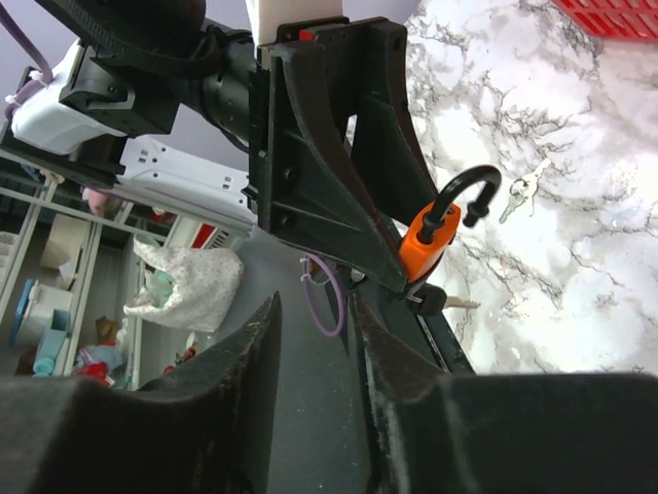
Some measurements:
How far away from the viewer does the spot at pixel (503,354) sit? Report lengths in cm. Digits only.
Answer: 40.0
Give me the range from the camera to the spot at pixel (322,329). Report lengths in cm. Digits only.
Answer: 61.4
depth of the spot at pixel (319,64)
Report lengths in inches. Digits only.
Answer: 6.7
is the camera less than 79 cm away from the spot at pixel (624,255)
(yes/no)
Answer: yes
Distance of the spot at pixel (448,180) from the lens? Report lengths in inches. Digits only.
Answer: 20.4
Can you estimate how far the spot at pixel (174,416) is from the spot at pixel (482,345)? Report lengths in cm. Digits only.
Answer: 42.2
